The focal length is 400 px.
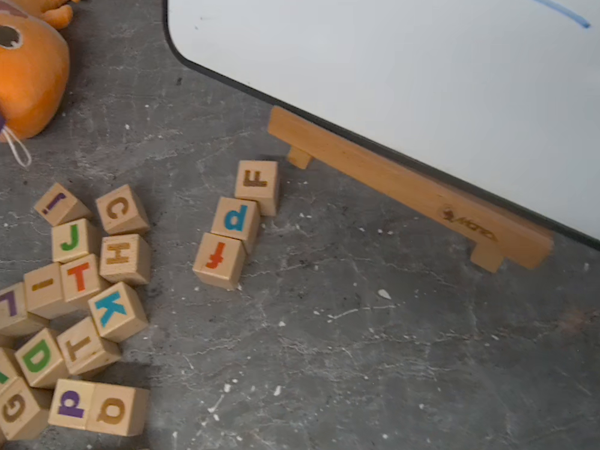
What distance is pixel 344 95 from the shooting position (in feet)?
0.924

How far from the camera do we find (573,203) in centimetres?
25.7

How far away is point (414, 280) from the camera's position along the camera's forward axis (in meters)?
0.309

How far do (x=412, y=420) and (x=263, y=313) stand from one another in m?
0.122

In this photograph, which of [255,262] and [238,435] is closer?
[238,435]

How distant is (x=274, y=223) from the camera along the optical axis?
12.95 inches

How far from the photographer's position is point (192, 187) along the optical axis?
0.345m

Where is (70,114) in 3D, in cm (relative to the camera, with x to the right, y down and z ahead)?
(-22.7, -10.1, 38.0)

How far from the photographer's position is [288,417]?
0.895ft

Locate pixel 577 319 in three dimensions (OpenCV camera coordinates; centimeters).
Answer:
(18.3, 6.1, 29.6)

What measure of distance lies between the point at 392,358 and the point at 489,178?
0.409 feet

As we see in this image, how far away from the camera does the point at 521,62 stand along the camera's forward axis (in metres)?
0.234

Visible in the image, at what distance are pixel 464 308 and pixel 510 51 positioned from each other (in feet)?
0.501

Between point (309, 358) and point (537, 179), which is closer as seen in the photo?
point (537, 179)

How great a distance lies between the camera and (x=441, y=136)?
26.9cm

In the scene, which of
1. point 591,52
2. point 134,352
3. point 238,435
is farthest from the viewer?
point 134,352

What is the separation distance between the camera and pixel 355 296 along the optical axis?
30.5 cm

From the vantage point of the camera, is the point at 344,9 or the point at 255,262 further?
the point at 255,262

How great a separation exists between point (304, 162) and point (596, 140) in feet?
0.591

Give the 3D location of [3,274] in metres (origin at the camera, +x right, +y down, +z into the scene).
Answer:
(-0.262, 0.040, 0.319)

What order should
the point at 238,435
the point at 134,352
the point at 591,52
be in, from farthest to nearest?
the point at 134,352, the point at 238,435, the point at 591,52

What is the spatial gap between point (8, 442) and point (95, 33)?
37.5 cm

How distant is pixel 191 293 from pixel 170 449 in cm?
10.8
